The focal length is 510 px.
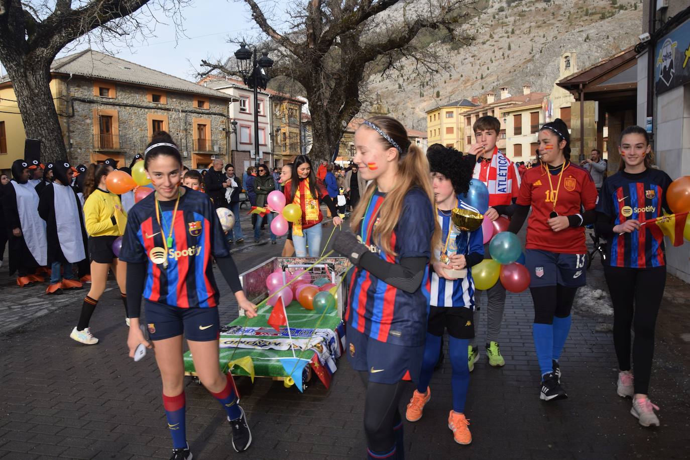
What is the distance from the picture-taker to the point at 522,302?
23.7 feet

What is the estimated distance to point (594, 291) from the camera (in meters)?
7.40

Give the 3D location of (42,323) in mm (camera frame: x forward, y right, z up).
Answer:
(6730, -3971, -1229)

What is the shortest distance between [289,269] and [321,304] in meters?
1.33

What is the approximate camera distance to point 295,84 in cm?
2517

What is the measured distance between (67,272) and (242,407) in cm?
657

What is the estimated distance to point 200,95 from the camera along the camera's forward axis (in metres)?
45.3

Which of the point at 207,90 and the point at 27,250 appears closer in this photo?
the point at 27,250

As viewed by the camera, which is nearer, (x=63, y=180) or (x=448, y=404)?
(x=448, y=404)

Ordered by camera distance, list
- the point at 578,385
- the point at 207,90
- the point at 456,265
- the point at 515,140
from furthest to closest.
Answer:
the point at 515,140 > the point at 207,90 > the point at 578,385 > the point at 456,265

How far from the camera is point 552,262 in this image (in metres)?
4.07

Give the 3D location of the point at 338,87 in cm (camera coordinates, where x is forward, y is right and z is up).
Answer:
(2261, -30, 628)

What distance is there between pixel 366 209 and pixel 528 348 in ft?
11.6

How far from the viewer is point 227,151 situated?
162 ft

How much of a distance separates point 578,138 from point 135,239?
1102 inches

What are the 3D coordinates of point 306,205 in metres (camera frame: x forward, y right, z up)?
(7.39, -0.56, 0.35)

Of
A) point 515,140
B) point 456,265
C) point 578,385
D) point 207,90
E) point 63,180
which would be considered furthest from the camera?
point 515,140

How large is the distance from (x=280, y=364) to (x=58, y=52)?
11.5 meters

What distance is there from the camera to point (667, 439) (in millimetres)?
3432

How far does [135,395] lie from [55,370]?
125cm

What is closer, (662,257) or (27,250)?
(662,257)

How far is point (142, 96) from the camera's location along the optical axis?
1604 inches

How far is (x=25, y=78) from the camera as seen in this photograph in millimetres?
11938
